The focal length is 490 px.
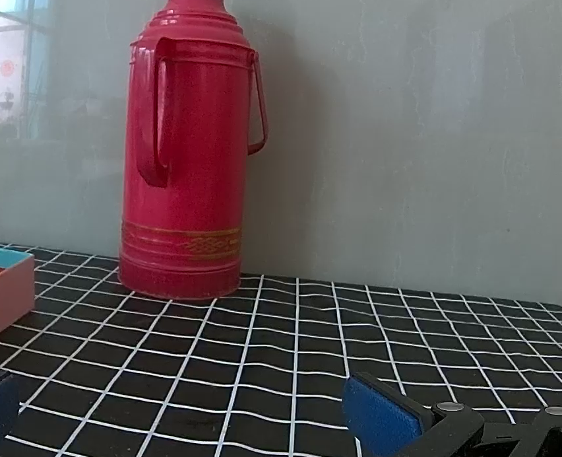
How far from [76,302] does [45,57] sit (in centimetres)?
38.3

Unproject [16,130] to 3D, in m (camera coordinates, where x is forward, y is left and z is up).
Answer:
(0.651, 0.385, 0.152)

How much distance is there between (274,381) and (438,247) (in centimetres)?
37.4

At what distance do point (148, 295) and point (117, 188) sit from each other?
0.663 ft

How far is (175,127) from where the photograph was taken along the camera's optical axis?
19.43 inches

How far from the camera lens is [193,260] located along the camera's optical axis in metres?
0.530

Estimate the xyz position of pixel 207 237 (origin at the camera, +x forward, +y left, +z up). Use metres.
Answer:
(0.534, 0.080, -0.010)

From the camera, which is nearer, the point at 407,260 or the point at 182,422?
the point at 182,422

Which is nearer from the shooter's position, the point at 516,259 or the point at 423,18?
the point at 423,18

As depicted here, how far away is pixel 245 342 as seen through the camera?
0.448 m

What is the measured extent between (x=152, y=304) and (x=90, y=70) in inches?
13.93

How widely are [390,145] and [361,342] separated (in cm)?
28.5

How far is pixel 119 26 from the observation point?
624mm

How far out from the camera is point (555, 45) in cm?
61.8

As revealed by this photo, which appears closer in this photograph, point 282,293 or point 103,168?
point 282,293

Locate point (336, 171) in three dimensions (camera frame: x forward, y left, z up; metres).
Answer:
(0.653, -0.074, 0.075)

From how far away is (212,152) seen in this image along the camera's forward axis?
1.695ft

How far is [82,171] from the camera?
65.9 centimetres

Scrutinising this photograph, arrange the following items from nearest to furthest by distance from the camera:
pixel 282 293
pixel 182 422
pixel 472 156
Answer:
1. pixel 182 422
2. pixel 282 293
3. pixel 472 156

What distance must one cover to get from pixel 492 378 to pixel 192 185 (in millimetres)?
360

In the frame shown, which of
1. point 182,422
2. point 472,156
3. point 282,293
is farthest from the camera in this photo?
point 472,156

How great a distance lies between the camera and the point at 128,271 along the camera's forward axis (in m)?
0.547

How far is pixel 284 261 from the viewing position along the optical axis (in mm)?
673
